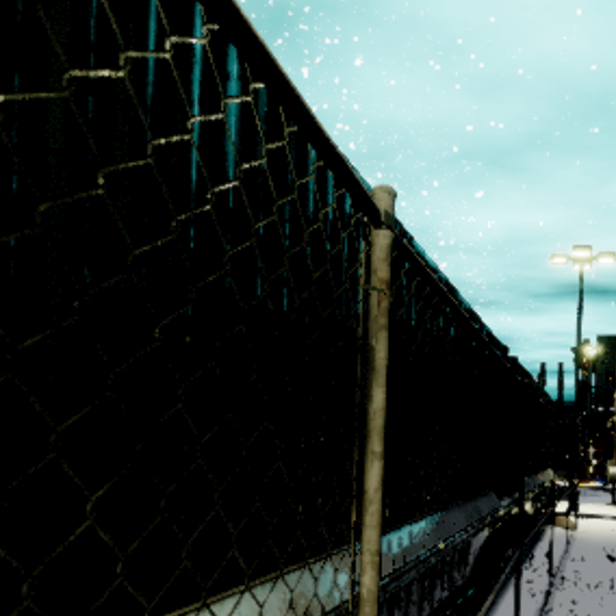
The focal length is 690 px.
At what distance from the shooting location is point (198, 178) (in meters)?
3.04

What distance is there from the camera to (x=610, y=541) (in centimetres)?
1743

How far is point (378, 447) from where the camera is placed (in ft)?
5.80

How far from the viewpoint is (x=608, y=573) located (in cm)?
1265

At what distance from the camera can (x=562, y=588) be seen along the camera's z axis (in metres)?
10.4

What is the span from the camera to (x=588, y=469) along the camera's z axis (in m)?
43.7

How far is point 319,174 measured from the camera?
420 cm

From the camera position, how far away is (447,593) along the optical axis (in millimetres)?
6795

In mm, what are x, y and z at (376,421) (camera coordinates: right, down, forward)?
(176, 299, 1782)

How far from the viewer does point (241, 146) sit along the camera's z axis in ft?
11.1
